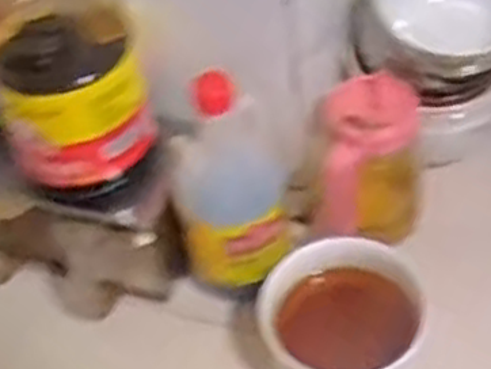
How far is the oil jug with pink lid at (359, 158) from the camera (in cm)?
78.9
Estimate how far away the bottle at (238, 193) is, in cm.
73.7
